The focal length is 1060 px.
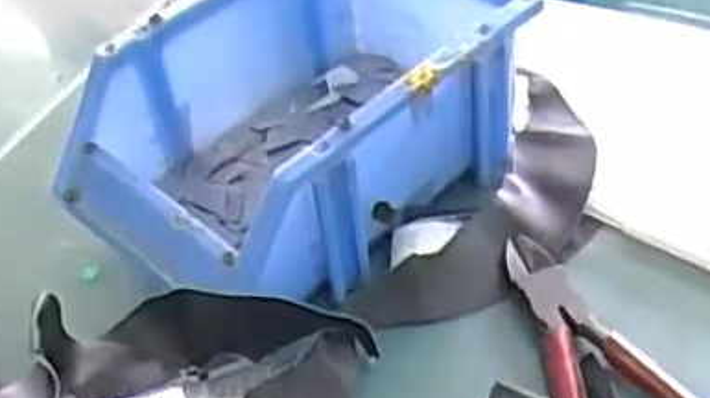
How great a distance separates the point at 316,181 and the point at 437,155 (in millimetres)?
84

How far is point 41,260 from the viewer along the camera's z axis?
45.4 centimetres

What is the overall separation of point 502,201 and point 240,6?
144 mm

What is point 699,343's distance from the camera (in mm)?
391

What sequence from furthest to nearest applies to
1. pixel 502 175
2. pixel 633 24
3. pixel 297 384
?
pixel 633 24 → pixel 502 175 → pixel 297 384

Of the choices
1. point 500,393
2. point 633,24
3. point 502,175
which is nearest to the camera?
point 500,393

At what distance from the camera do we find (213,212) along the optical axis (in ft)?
1.486

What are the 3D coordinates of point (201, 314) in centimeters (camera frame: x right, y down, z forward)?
(-5.5, 4.2, 38.3)

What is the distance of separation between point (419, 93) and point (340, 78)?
0.125m

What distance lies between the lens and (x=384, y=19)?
509 mm

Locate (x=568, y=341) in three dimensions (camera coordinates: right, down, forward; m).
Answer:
(0.079, 0.053, 0.388)

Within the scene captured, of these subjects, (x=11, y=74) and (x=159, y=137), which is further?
(x=11, y=74)

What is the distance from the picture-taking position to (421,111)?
1.362 feet

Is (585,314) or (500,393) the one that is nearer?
(500,393)

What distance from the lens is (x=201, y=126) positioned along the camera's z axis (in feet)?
1.585

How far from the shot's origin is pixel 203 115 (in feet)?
1.579

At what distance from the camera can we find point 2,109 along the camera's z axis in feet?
1.771

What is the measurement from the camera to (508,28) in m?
0.417

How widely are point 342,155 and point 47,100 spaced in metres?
0.221

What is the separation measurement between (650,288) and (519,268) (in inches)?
2.01

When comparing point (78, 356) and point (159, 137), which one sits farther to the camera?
point (159, 137)

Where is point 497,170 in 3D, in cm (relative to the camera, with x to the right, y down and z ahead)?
(6.1, -1.2, 45.5)

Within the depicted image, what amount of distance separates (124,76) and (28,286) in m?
0.097
